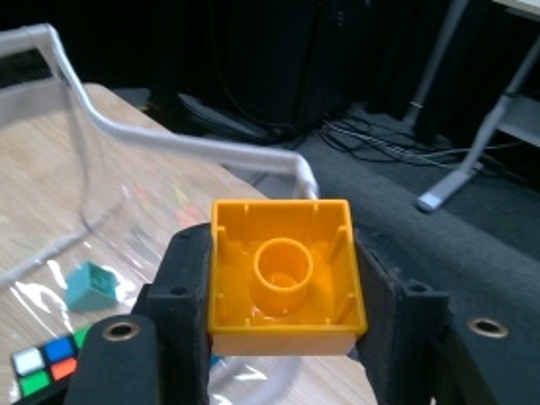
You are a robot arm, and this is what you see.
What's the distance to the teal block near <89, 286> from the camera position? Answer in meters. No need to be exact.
approximately 0.35 meters

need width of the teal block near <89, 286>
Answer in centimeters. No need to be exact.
approximately 4 centimeters

